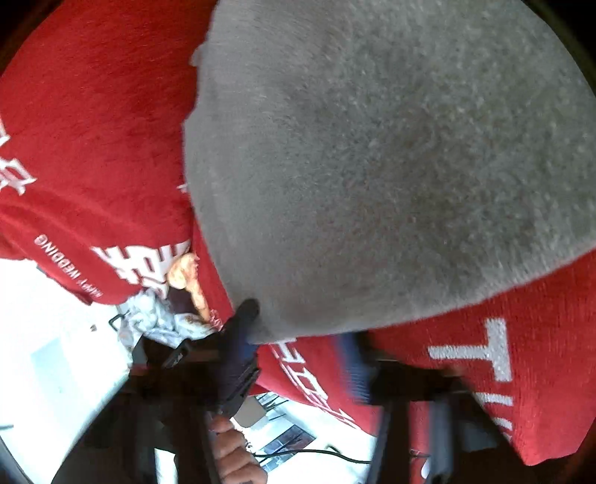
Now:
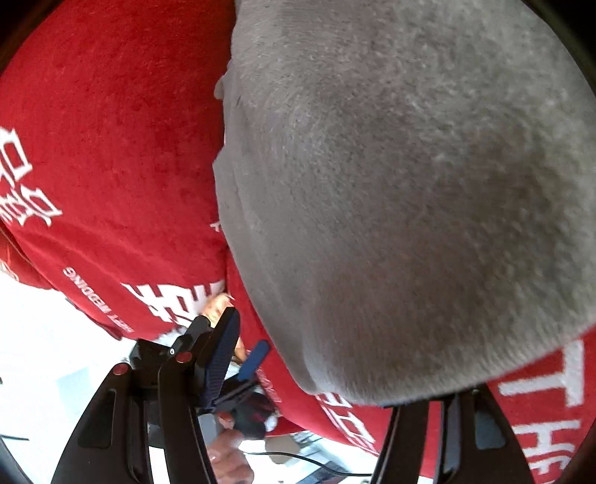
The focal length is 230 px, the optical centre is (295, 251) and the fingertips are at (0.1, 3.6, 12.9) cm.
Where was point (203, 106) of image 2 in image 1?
[178, 73]
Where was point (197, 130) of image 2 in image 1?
[171, 96]
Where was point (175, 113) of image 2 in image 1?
[152, 80]
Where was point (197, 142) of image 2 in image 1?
[170, 106]
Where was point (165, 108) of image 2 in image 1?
[143, 74]
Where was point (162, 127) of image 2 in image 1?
[138, 93]
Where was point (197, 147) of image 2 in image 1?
[170, 112]
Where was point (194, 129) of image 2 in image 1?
[169, 95]
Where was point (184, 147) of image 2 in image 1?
[158, 112]
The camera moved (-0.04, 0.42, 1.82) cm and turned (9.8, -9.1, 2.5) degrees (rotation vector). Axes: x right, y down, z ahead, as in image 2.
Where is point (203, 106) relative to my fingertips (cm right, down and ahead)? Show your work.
Match in image 1: (178, 73)
Lens distortion: too large to triangulate
Depth ≈ 22.9 cm
Right of the camera ≈ -11.6 cm
Down from the camera ≈ -18.3 cm
Offset = (right, down, depth) − fingertips = (-11.6, -18.3, 22.9) − (0.1, 3.6, 12.9) = (-11.7, -21.9, 10.0) cm
Would the fingertips close on that exact spot? no
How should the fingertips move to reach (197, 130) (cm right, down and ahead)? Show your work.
Match in image 1: (171, 96)
Lens distortion: too large to triangulate
Depth ≈ 25.3 cm
Right of the camera ≈ -13.0 cm
Down from the camera ≈ -16.0 cm
Offset = (right, down, depth) − fingertips = (-13.0, -16.0, 25.3) − (0.1, 3.6, 12.9) = (-13.1, -19.6, 12.4) cm
Would the fingertips close on that exact spot? no
